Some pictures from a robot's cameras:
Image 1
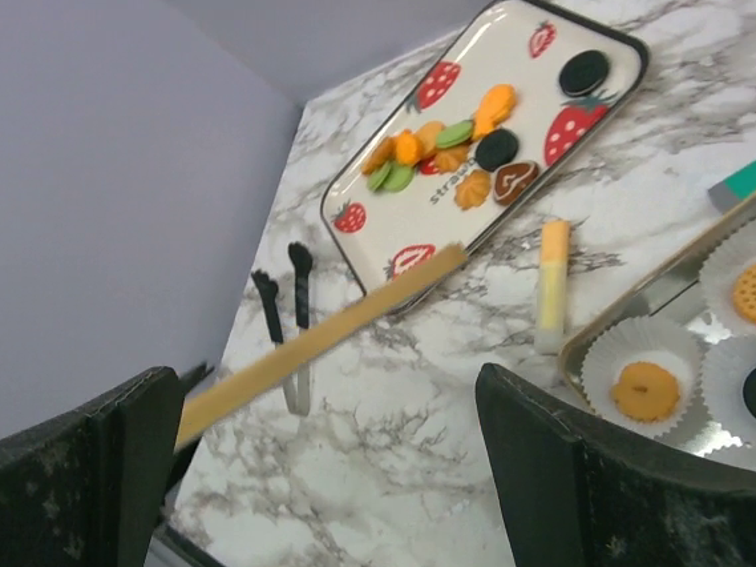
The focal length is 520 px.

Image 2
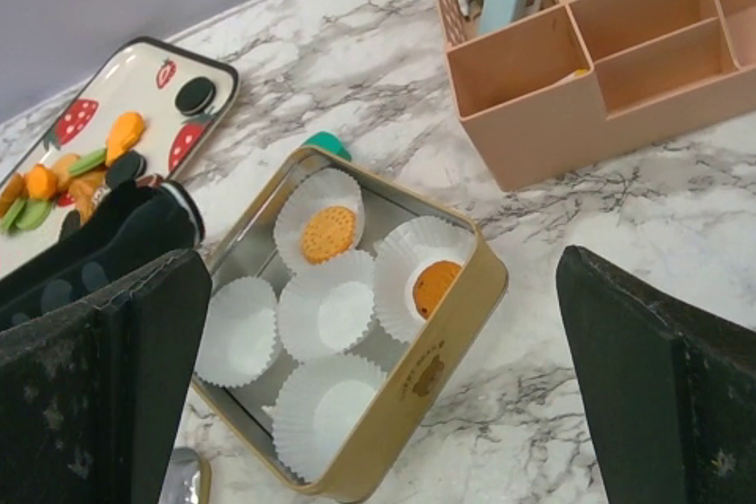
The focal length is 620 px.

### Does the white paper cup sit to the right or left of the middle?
left

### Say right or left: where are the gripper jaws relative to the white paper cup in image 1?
left

